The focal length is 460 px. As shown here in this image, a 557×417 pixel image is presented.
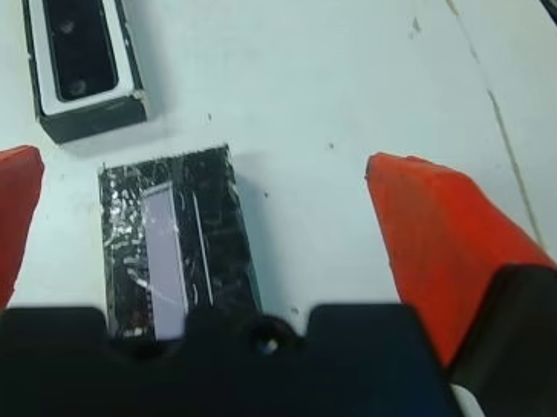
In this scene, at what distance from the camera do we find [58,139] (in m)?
0.202

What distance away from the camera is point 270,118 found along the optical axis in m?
0.214

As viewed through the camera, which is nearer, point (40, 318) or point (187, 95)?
point (40, 318)

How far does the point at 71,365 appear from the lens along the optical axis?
50 millimetres

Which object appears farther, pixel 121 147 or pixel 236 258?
pixel 121 147

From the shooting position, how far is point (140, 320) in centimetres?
15.2

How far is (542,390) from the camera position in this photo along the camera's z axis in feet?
0.246

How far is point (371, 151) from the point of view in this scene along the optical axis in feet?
0.684

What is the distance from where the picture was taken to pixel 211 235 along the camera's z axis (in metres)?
0.163

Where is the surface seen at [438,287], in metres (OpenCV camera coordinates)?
(0.030, 0.015, 0.095)

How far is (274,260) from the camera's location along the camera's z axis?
0.190 m

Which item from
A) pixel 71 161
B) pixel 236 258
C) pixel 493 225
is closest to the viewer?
pixel 493 225

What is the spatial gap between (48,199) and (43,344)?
0.544ft

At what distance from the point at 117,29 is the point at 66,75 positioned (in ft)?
0.107

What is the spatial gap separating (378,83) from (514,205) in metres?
0.077

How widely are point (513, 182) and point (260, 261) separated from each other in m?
0.108

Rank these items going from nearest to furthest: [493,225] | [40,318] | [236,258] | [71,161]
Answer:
[40,318] → [493,225] → [236,258] → [71,161]

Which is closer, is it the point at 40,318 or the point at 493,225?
the point at 40,318

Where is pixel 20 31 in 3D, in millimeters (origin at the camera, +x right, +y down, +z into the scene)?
(-140, -98, 233)

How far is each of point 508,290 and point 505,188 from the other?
0.137 m

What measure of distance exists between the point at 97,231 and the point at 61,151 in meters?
0.046

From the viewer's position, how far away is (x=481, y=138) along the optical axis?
8.33 inches

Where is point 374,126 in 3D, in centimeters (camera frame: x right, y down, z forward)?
(4.2, -3.7, 21.3)
